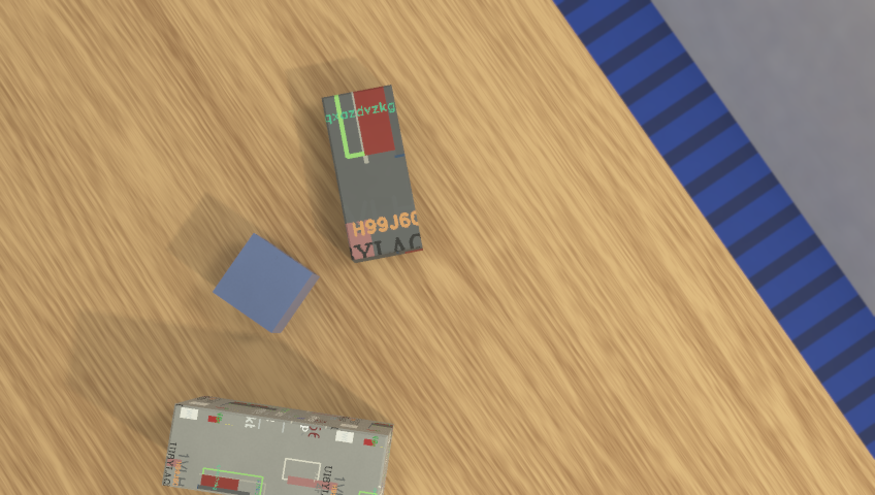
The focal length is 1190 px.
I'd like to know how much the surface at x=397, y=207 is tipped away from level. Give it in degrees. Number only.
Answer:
0
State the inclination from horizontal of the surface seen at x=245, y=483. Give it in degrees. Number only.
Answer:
0
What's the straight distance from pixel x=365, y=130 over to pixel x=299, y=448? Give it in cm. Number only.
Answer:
13.1
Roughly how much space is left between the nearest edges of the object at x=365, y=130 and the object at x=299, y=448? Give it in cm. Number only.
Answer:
6.4
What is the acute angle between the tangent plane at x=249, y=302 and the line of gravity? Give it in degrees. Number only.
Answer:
90
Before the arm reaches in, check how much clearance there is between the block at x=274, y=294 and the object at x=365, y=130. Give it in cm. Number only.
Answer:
1.6
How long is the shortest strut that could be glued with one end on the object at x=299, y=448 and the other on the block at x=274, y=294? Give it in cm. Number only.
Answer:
3.0
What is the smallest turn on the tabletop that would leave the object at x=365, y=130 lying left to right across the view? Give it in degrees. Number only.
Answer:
79
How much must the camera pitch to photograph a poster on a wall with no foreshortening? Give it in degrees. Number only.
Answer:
86
